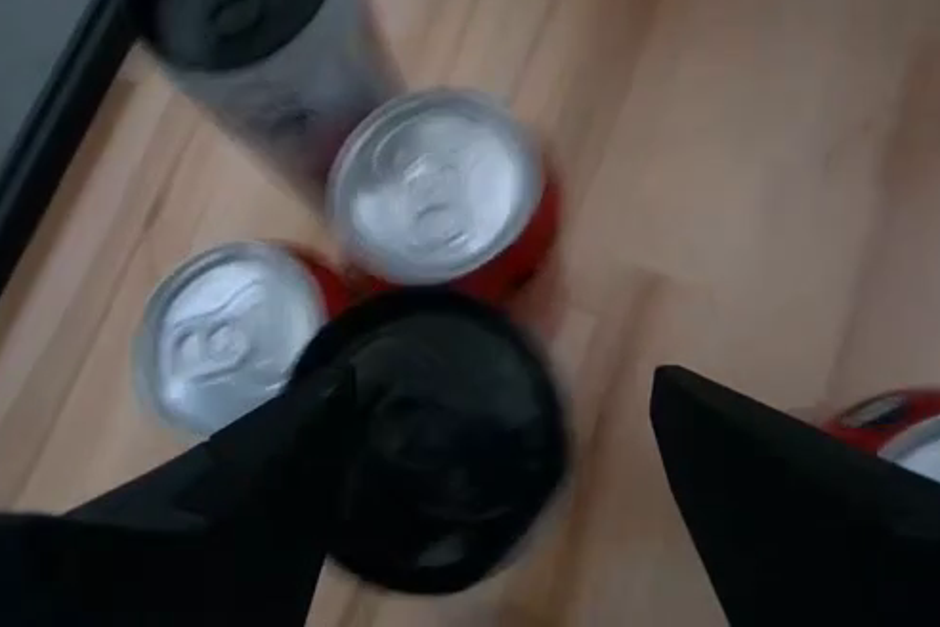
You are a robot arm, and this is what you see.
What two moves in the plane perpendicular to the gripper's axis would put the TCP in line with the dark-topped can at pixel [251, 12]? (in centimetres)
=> Move 5.7 cm left and 6.7 cm up.
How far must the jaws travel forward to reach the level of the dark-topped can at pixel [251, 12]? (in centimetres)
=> Still 5.9 cm.
